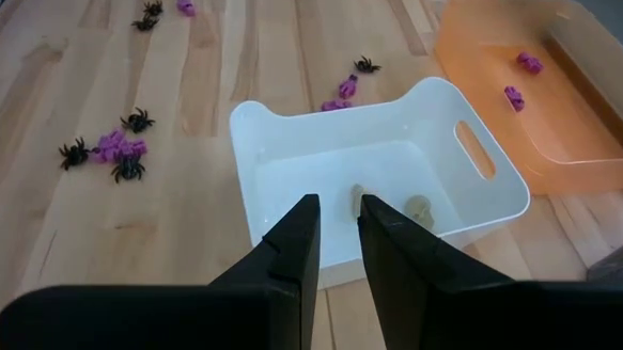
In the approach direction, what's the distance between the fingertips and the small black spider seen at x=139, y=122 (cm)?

I'd say 23.4 centimeters.

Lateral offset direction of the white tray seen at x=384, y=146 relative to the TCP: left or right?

Hmm, right.

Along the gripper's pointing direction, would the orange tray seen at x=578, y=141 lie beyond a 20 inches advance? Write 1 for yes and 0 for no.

0

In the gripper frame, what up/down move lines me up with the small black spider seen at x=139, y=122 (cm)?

It's 3.3 centimeters down in the gripper's frame.

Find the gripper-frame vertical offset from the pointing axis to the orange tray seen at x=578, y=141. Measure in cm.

The gripper should go 6.6 centimeters down.

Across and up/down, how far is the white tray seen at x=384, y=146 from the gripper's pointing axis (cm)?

It's 5.9 centimeters right and 5.9 centimeters down.

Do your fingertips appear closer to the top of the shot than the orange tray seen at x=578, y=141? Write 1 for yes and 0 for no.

0.

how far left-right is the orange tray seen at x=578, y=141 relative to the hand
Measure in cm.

That's 28.6 centimeters right.

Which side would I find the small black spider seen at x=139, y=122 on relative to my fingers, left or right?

Left for the small black spider seen at x=139, y=122.

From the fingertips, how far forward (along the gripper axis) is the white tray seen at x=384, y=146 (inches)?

9.2 inches from the fingertips.

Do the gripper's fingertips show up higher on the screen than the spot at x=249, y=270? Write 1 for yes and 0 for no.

1.

